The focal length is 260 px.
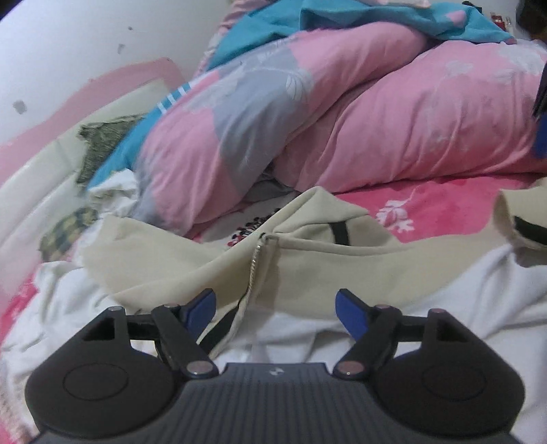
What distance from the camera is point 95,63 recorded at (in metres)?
0.807

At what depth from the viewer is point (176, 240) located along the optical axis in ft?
1.274

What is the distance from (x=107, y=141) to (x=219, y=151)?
0.811m

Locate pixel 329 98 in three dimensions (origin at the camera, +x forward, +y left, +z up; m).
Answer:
(0.308, -0.071, 0.181)

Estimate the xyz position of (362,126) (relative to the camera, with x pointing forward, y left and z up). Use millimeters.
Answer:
(311, -115, 143)

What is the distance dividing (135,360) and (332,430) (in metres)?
0.054

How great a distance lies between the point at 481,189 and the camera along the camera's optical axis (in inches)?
10.47

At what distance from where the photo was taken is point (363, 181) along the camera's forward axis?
35.3 centimetres

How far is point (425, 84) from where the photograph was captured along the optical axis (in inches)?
10.19

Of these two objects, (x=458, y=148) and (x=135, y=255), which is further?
(x=135, y=255)

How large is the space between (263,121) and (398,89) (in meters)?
0.190

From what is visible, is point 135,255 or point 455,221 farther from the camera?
point 135,255

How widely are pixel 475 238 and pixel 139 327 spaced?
25.4cm

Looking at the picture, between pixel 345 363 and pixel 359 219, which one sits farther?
pixel 359 219

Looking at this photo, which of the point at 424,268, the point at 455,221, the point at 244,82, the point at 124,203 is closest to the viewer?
the point at 424,268

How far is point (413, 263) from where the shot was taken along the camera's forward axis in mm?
195

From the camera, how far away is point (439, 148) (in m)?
0.277

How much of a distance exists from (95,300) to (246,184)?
281mm

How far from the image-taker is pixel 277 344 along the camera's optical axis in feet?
0.648

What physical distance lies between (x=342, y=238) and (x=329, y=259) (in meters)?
0.021

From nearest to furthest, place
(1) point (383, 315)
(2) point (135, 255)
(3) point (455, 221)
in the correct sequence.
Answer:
(1) point (383, 315) < (3) point (455, 221) < (2) point (135, 255)

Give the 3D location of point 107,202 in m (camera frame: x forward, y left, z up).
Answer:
(0.460, 0.363, 0.065)

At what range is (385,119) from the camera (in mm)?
294
